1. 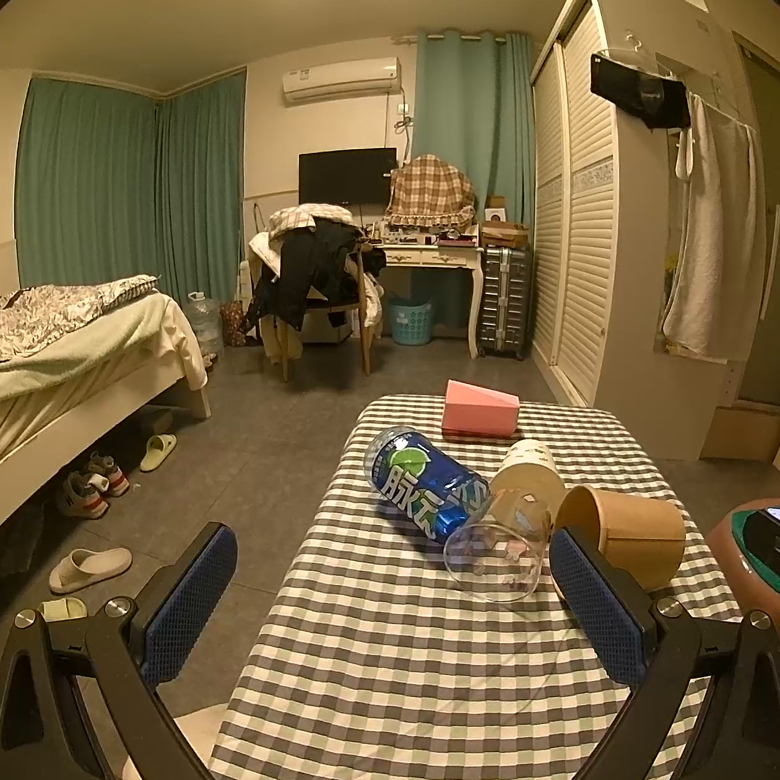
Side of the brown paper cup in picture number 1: right.
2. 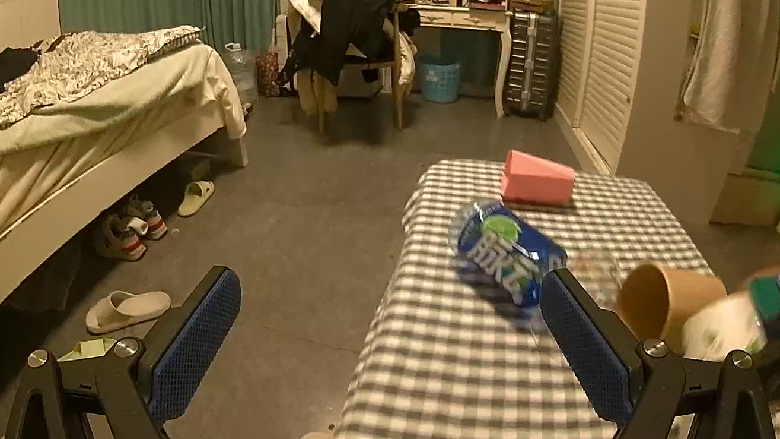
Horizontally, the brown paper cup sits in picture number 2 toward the right.
